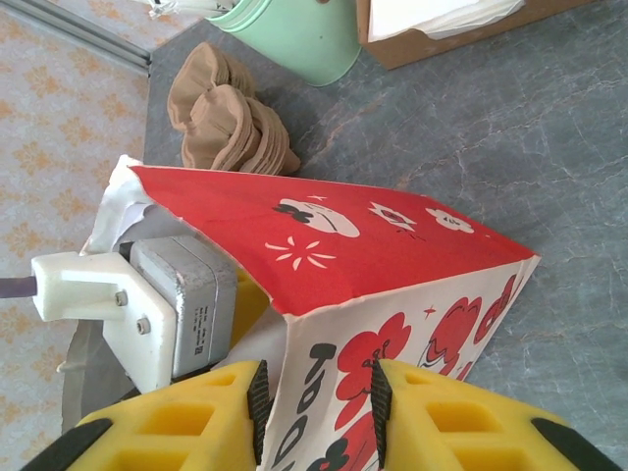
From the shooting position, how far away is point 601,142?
0.29 meters

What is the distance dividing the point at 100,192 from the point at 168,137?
0.20m

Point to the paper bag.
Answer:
(392, 266)

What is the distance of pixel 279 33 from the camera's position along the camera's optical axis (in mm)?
378

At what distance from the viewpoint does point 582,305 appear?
0.29 meters

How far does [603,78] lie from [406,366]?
328mm

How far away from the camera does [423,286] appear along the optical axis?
14.9 cm

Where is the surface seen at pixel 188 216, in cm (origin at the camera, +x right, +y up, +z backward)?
(-4.3, 0.5, -12.8)

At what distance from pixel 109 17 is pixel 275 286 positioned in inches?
32.29

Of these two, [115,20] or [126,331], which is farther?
[115,20]

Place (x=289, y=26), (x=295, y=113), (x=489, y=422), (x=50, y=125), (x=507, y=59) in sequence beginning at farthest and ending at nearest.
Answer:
(x=50, y=125) > (x=295, y=113) > (x=289, y=26) > (x=507, y=59) > (x=489, y=422)

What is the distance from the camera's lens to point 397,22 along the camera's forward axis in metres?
0.36

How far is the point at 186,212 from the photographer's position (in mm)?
131

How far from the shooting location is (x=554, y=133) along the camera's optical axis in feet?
1.02

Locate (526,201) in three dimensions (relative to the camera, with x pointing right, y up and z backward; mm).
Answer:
(175, 26, -320)

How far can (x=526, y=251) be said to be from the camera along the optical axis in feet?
0.95

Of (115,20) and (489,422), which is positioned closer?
(489,422)

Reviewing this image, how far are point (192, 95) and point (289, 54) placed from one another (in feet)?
0.58
